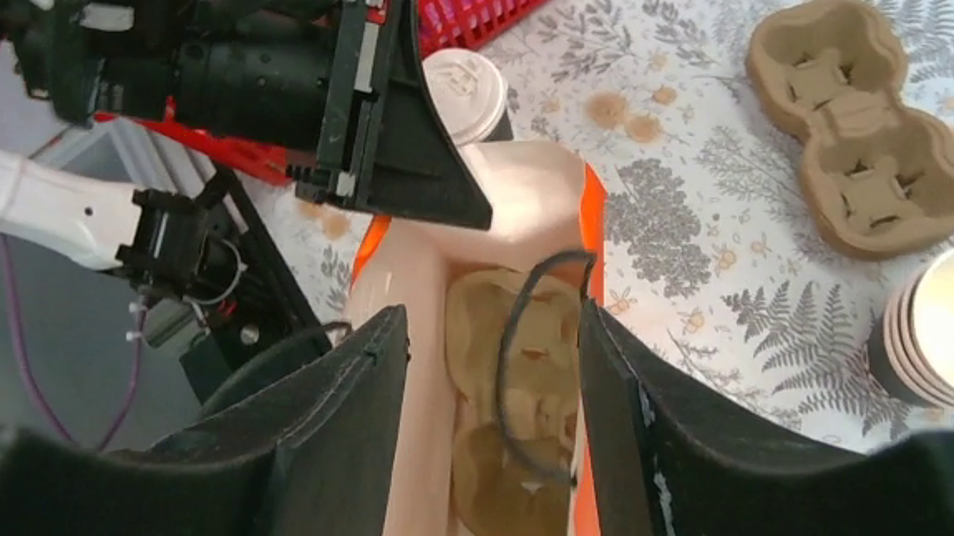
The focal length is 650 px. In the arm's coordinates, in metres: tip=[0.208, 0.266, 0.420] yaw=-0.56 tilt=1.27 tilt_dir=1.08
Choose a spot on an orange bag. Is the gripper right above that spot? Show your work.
Orange bag: pixel (548, 196)
Spot straight below the gripper: (621, 450)
Error right in the picture ≈ -0.012 m
Error up in the picture ≈ 0.106 m
Picture right, in the arm's axes = (cos(yaw), sin(yaw)) = (cos(-0.56), sin(-0.56)) = (0.847, -0.531)
Picture up, in the arm's axes = (-sin(yaw), cos(yaw)) = (0.531, 0.847)
Move = error right * picture right + error up * picture up = -0.012 * (0.847, -0.531) + 0.106 * (0.531, 0.847) = (0.046, 0.096) m
Target = tip + move = (0.208, 0.266) + (0.046, 0.096) = (0.254, 0.362) m
Length of the move = sqrt(0.046^2 + 0.096^2) = 0.106 m
Lined up (within 0.02 m)? 0.106 >= 0.02, so no
